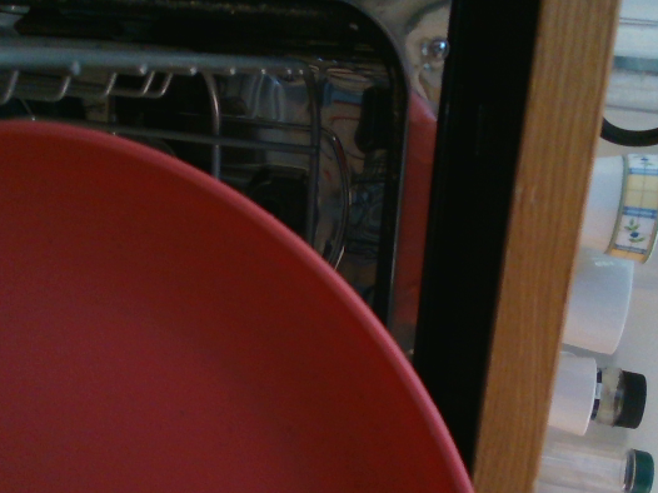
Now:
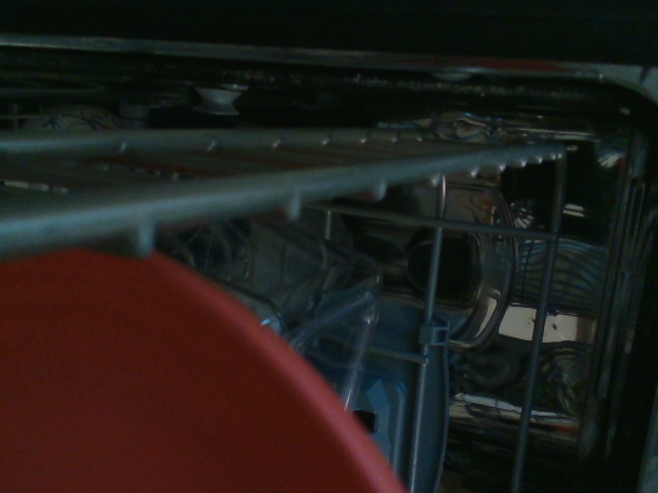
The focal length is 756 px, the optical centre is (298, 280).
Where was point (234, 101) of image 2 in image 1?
[15, 25]
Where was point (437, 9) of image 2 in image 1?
out of view
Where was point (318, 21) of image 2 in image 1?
out of view
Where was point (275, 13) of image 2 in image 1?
out of view
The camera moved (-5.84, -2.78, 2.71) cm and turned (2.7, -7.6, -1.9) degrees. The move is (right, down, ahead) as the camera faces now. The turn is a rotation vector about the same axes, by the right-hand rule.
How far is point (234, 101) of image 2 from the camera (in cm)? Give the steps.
In image 1: (15, 25)
Lens distortion: small
Corrected for the turn = (15, 25) rotated by (-2.7, 7.6, 1.9) degrees = (135, 66)
Parallax in x = 135 - 234 = -99 px
Pixels from centre = 135 - 298 = -163 px
Depth = (focal length × move right - pixels from centre × move ahead) / parallax = (756 × (-5.84) - (-163) × 2.71) / (-99) = (-4415.04 - (-441.73)) / (-99) = -3973.31 / (-99) = 40.1 cm
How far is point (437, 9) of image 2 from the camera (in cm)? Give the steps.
In image 1: out of view, so can't triangulate
Depth ≈ 30.2 cm
